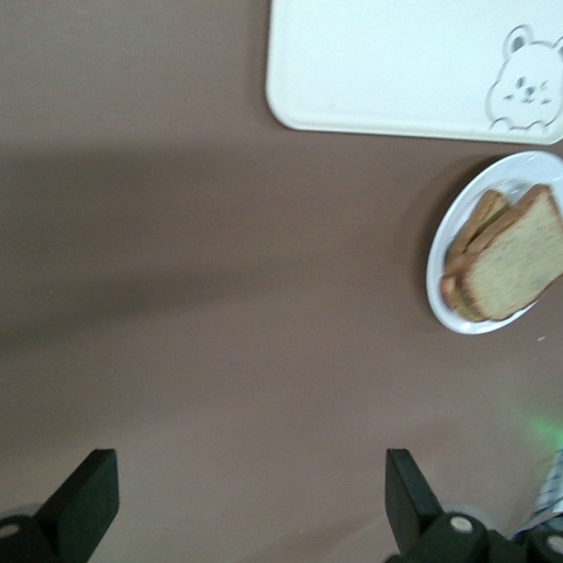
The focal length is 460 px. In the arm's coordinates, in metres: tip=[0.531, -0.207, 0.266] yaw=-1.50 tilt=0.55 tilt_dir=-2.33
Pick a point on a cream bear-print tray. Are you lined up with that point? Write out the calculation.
Cream bear-print tray: at (450, 69)
Where the gripper would land: (146, 226)
Gap right in the image ≈ 0.307 m
Gap up in the image ≈ 0.111 m
Image right, in the arm's axes = (cos(yaw), sin(yaw)) = (cos(-1.50), sin(-1.50)) = (0.071, -0.997)
Image up, in the arm's axes = (-sin(yaw), cos(yaw)) = (0.997, 0.071)
Move = gap right · image right + gap up · image up = 0.307 · (0.071, -0.997) + 0.111 · (0.997, 0.071) = (0.132, -0.298) m
New position = tip + move = (0.531, -0.207) + (0.132, -0.298) = (0.663, -0.505) m
Length of the move = √(0.132² + (-0.298)²) = 0.326 m
Lined up (within 0.02 m)? 0.326 ≥ 0.02, so no
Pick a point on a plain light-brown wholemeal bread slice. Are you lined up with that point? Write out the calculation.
Plain light-brown wholemeal bread slice: at (524, 251)
Where the gripper would land: (146, 226)
Gap right in the image ≈ 0.385 m
Gap up in the image ≈ -0.071 m
Image right, in the arm's axes = (cos(yaw), sin(yaw)) = (cos(-1.50), sin(-1.50)) = (0.071, -0.997)
Image up, in the arm's axes = (-sin(yaw), cos(yaw)) = (0.997, 0.071)
Move = gap right · image right + gap up · image up = 0.385 · (0.071, -0.997) + (-0.071) · (0.997, 0.071) = (-0.043, -0.389) m
New position = tip + move = (0.531, -0.207) + (-0.043, -0.389) = (0.488, -0.596) m
Length of the move = √((-0.043)² + (-0.389)²) = 0.391 m
Lined up (within 0.02 m)? 0.391 ≥ 0.02, so no
